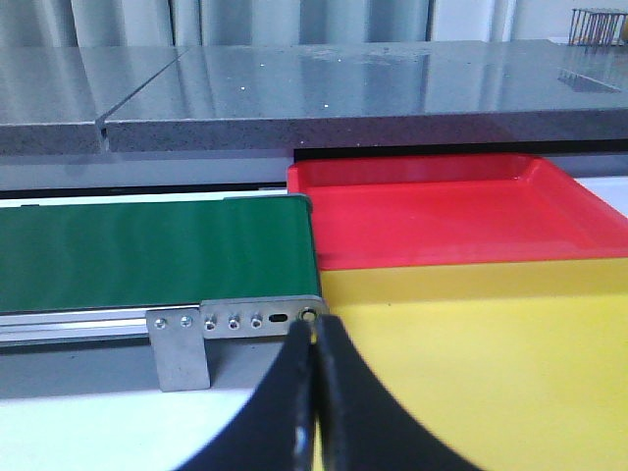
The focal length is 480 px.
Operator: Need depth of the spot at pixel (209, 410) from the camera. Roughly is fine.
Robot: Looking through the camera, the spot at pixel (209, 410) is about 13 inches away.
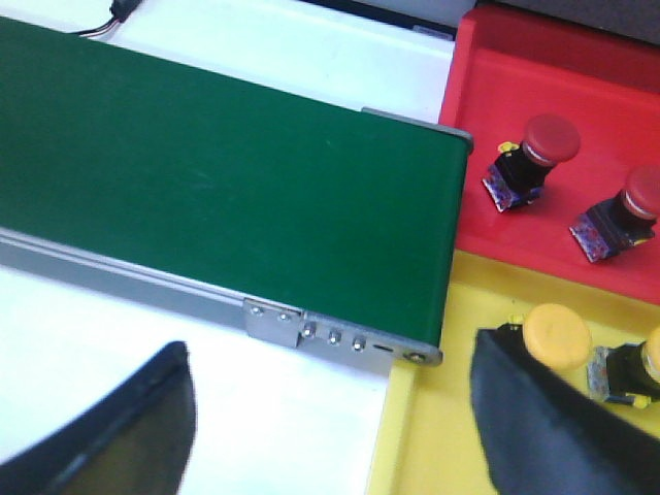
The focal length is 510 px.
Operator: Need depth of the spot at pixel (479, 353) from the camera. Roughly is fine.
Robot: Looking through the camera, the spot at pixel (479, 353) is about 4 inches away.
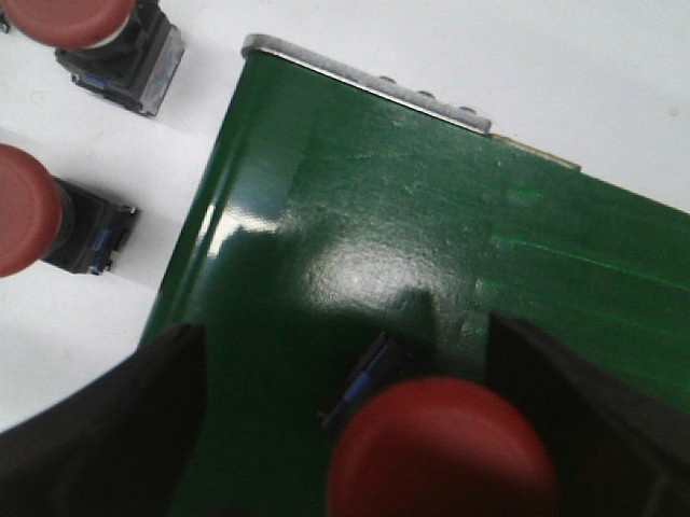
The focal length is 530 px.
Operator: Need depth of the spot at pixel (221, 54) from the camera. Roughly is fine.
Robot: Looking through the camera, the spot at pixel (221, 54) is about 9 inches away.
